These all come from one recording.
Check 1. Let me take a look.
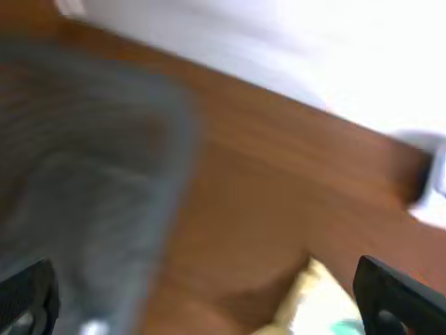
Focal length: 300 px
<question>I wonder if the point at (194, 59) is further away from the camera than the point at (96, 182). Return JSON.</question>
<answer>{"answer": true}</answer>
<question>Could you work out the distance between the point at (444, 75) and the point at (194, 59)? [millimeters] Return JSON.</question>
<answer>{"answer_mm": 422}</answer>
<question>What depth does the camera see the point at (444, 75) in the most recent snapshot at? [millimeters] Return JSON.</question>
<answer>{"answer_mm": 466}</answer>
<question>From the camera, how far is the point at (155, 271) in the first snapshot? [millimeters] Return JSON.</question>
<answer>{"answer_mm": 485}</answer>
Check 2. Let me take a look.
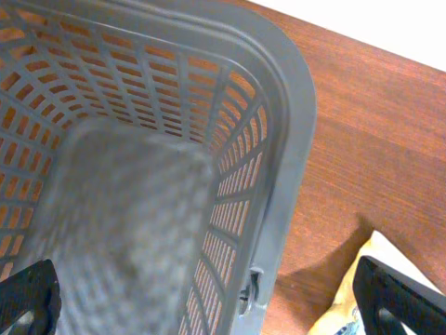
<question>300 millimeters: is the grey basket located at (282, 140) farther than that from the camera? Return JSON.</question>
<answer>{"answer": false}</answer>
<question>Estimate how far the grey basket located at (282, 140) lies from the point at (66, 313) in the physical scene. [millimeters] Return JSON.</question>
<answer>{"answer_mm": 385}</answer>
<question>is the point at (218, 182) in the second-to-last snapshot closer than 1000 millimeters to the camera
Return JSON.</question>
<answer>{"answer": true}</answer>
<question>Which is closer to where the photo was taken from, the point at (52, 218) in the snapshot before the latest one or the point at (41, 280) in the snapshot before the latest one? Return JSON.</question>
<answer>{"answer": "point at (41, 280) in the snapshot before the latest one"}</answer>
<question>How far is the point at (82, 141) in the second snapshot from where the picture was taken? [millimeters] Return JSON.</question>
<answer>{"answer_mm": 426}</answer>
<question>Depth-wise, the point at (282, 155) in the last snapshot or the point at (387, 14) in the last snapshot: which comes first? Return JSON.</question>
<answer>{"answer": "point at (282, 155) in the last snapshot"}</answer>
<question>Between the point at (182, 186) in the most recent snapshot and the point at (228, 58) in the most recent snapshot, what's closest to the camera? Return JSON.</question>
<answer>{"answer": "point at (228, 58) in the most recent snapshot"}</answer>
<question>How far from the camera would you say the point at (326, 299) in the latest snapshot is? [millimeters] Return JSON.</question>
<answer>{"answer_mm": 442}</answer>
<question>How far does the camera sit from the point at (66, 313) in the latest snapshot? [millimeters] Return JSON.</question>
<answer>{"answer_mm": 390}</answer>
